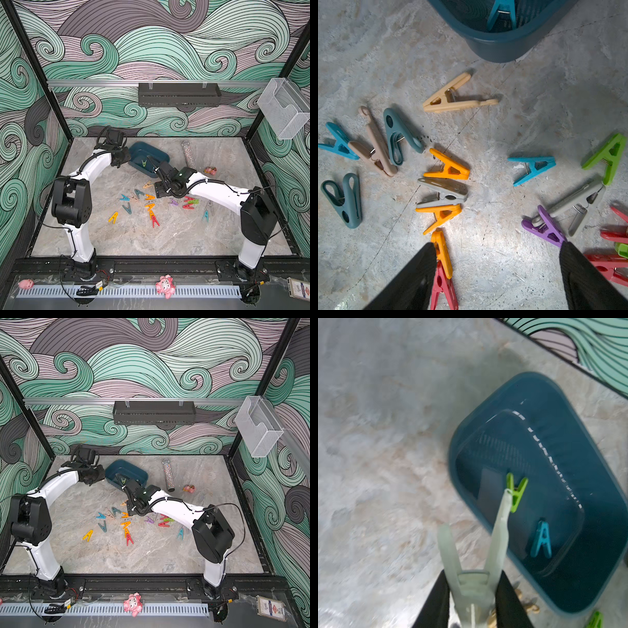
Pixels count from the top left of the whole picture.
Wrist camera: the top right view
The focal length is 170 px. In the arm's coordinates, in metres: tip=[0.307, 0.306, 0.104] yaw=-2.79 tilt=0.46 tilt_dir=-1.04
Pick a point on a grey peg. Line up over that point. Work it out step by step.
Grey peg: at (443, 192)
Spot straight below the gripper: (501, 201)
Gap right in the image ~ -0.061 m
Gap up in the image ~ 0.012 m
Image right, in the arm's axes = (cos(yaw), sin(yaw)) = (cos(-2.79), sin(-2.79)) = (-0.939, -0.344)
Image up, in the arm's axes = (-sin(yaw), cos(yaw)) = (0.344, -0.939)
Move = gap right * image right + gap up * image up = -0.061 * (-0.939, -0.344) + 0.012 * (0.344, -0.939) = (0.061, 0.010) m
New position = tip + move = (0.307, 0.306) + (0.061, 0.010) = (0.368, 0.316) m
Length of the move = sqrt(0.061**2 + 0.010**2) = 0.062 m
Already lined up (within 0.02 m)? 0.062 >= 0.02, so no
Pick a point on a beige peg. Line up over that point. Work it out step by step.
Beige peg: at (459, 105)
Spot straight below the gripper: (501, 201)
Gap right in the image ~ -0.042 m
Gap up in the image ~ 0.094 m
Image right, in the arm's axes = (cos(yaw), sin(yaw)) = (cos(-2.79), sin(-2.79)) = (-0.939, -0.344)
Image up, in the arm's axes = (-sin(yaw), cos(yaw)) = (0.344, -0.939)
Move = gap right * image right + gap up * image up = -0.042 * (-0.939, -0.344) + 0.094 * (0.344, -0.939) = (0.072, -0.074) m
New position = tip + move = (0.307, 0.306) + (0.072, -0.074) = (0.379, 0.232) m
Length of the move = sqrt(0.072**2 + (-0.074)**2) = 0.103 m
Already lined up (within 0.02 m)? 0.103 >= 0.02, so no
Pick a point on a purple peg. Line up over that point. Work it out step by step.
Purple peg: at (544, 227)
Spot straight below the gripper: (501, 201)
Gap right in the image ~ 0.045 m
Gap up in the image ~ -0.023 m
Image right, in the arm's axes = (cos(yaw), sin(yaw)) = (cos(-2.79), sin(-2.79)) = (-0.939, -0.344)
Image up, in the arm's axes = (-sin(yaw), cos(yaw)) = (0.344, -0.939)
Move = gap right * image right + gap up * image up = 0.045 * (-0.939, -0.344) + (-0.023) * (0.344, -0.939) = (-0.050, 0.006) m
New position = tip + move = (0.307, 0.306) + (-0.050, 0.006) = (0.257, 0.312) m
Length of the move = sqrt((-0.050)**2 + 0.006**2) = 0.050 m
Already lined up (within 0.02 m)? 0.050 >= 0.02, so no
